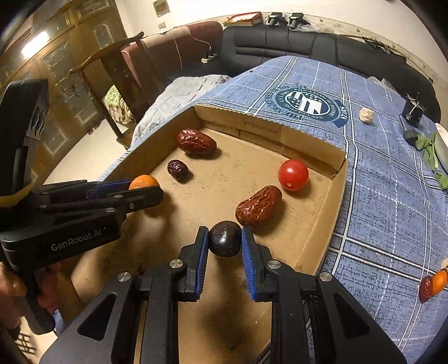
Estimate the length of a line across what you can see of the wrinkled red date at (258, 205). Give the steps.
True size ≈ 2.2 cm
Edges: (252, 195), (267, 218)
Size in pixels = sqrt((267 - 252)^2 + (218 - 195)^2) = 27 px
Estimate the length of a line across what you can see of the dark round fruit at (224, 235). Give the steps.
True size ≈ 2.5 cm
Edges: (224, 220), (224, 257)
Size in pixels = 257 - 220 = 37 px
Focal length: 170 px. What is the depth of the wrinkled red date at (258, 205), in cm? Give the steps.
Distance = focal length * true size / size in pixels = 170 * 2.2 / 27 = 13.9 cm
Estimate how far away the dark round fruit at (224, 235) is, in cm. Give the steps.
Distance = focal length * true size / size in pixels = 170 * 2.5 / 37 = 11.5 cm
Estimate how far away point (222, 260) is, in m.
0.129
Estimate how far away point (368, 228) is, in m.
0.120
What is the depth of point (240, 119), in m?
0.186
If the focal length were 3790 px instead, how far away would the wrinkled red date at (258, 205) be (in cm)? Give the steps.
Distance = focal length * true size / size in pixels = 3790 * 2.2 / 27 = 308.8 cm
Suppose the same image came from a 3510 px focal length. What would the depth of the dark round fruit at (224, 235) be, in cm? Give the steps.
Distance = focal length * true size / size in pixels = 3510 * 2.5 / 37 = 237.2 cm
